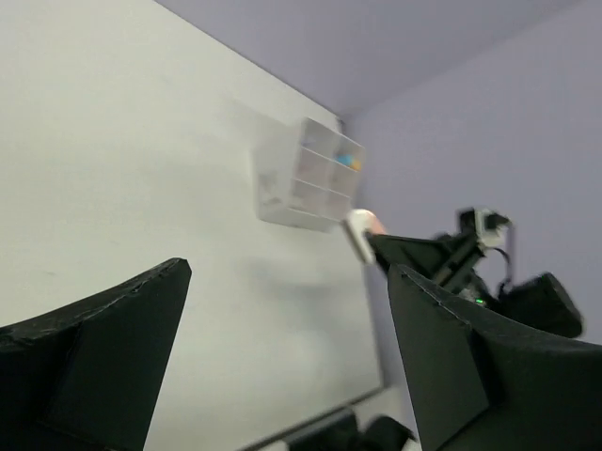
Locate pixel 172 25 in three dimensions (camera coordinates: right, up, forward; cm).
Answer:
(-20.9, 33.1, 59.6)

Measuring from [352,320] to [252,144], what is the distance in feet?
1.395

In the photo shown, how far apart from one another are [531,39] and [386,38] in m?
0.298

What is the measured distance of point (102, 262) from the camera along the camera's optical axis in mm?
421

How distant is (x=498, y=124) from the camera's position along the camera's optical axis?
0.776 metres

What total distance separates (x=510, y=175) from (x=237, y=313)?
0.609 metres

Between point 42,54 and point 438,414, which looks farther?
point 42,54

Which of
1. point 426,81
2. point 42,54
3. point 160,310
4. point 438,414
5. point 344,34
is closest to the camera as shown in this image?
point 438,414

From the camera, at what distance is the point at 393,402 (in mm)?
824

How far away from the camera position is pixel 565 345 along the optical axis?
66 millimetres

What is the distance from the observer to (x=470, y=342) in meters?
0.076

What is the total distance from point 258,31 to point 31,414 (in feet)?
2.492

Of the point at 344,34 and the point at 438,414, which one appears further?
the point at 344,34

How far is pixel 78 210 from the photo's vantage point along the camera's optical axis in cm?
41.4

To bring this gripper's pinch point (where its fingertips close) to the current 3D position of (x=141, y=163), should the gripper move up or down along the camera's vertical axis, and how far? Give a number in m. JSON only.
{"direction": "up", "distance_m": 0.104}

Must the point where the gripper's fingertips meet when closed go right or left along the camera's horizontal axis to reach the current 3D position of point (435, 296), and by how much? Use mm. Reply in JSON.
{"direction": "right", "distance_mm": 44}

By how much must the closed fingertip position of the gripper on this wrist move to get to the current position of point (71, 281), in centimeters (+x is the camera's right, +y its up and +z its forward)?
(-23.9, -3.9, 24.1)

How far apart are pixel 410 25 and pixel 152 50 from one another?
0.497 meters

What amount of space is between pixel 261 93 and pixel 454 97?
44.2 cm

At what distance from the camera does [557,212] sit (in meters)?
0.696

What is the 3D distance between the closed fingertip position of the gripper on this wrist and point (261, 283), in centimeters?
47.2

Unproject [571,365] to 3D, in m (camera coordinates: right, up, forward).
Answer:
(0.035, -0.018, 0.048)

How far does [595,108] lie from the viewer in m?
0.675

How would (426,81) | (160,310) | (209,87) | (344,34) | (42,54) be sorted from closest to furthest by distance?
(160,310)
(42,54)
(209,87)
(344,34)
(426,81)

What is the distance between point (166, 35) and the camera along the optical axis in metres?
0.582

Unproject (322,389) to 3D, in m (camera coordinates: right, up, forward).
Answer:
(0.038, -0.291, 0.667)

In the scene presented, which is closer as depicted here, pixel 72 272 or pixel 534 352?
pixel 534 352
